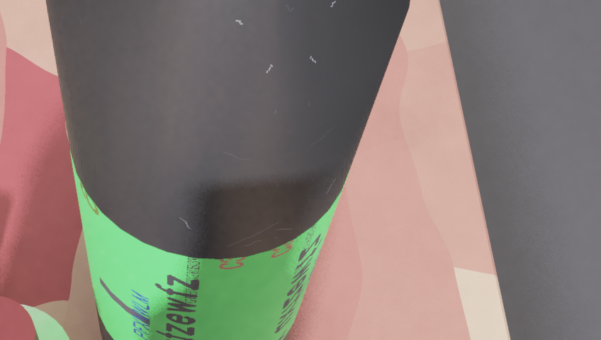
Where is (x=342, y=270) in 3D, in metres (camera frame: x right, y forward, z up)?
(0.020, 0.430, -0.049)

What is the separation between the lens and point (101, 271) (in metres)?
0.303

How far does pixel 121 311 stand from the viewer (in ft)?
1.039

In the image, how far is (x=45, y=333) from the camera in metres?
0.308

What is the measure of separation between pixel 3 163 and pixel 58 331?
0.144 m

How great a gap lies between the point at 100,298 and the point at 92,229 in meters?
0.062

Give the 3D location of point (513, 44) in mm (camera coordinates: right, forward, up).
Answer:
(321, 1334, 189)

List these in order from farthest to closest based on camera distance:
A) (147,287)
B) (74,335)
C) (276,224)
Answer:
(74,335) → (147,287) → (276,224)

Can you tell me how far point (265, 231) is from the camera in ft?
0.808

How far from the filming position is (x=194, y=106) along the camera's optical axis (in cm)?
18.9

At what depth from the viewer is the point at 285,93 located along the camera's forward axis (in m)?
0.190

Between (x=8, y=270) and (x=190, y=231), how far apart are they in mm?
199

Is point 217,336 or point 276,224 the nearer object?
point 276,224

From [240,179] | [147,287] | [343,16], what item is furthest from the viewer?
[147,287]

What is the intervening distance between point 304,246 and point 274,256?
13mm

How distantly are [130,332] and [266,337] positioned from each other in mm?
51

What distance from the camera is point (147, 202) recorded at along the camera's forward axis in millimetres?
233

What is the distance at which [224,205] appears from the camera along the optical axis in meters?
0.227

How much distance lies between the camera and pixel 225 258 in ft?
0.838

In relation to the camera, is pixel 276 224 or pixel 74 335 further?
pixel 74 335

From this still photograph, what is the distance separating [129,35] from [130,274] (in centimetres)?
11.5

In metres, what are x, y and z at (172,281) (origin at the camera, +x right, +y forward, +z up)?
(-0.039, 0.271, -0.034)

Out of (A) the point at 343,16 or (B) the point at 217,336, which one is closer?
(A) the point at 343,16
